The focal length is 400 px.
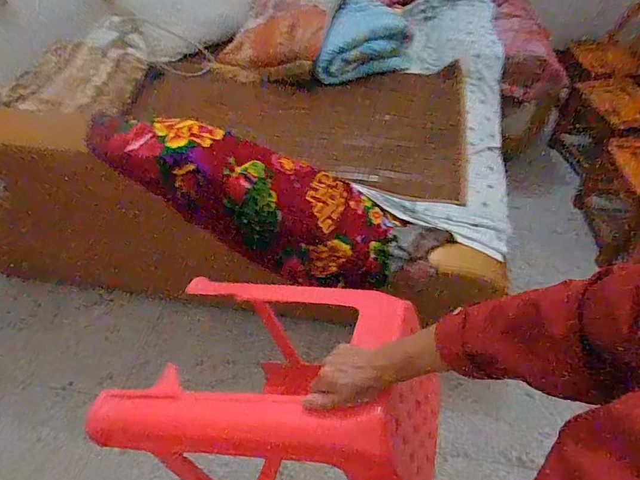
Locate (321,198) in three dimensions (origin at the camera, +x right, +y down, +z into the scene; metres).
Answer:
(0.003, -0.119, 1.154)

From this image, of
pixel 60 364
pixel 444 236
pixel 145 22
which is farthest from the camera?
pixel 145 22

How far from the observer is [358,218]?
1203mm

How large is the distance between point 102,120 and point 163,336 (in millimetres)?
813

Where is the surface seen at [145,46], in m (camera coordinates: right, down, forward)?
(-0.927, -1.024, 2.142)

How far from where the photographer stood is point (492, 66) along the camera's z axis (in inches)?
67.31

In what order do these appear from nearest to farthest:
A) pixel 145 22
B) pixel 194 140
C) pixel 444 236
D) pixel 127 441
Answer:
pixel 127 441 < pixel 194 140 < pixel 444 236 < pixel 145 22

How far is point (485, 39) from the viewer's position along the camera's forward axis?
1.98m

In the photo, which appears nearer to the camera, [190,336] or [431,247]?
[431,247]

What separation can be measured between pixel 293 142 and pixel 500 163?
2.512 ft

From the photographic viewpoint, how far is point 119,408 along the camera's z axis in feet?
2.10

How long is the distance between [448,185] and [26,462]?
172.2cm

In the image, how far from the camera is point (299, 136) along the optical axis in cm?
157.3

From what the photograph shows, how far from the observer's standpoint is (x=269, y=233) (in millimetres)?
1119

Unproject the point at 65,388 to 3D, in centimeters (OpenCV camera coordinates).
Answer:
(-91.7, 53.4, 145.6)

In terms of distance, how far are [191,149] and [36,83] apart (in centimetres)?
102.2

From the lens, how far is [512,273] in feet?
3.76

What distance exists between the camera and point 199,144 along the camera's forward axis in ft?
3.43

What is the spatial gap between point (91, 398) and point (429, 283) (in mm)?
1218

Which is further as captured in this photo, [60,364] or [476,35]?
[476,35]

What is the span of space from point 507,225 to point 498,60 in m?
0.83

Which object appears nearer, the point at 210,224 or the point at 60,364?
the point at 210,224

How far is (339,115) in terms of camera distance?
1608 millimetres
